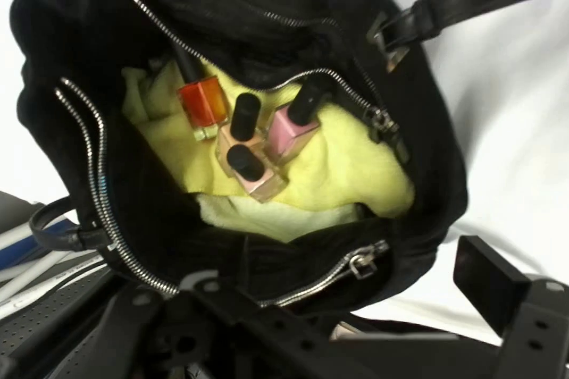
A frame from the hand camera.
Based on the image, is the pink bottle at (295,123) more than 17 millimetres across?
A: No
B: Yes
Answer:
B
In camera-relative terms, what left/right, up/down and forward/back movement carries the pink bottle at (295,123) to the position of the cloth at (344,171)?
A: right: 39 millimetres, then down: 32 millimetres, then forward: 32 millimetres
B: left: 39 millimetres, then up: 32 millimetres, then forward: 32 millimetres
C: left: 39 millimetres, then down: 32 millimetres, then forward: 32 millimetres
D: right: 39 millimetres, then up: 32 millimetres, then forward: 32 millimetres
Answer:
A
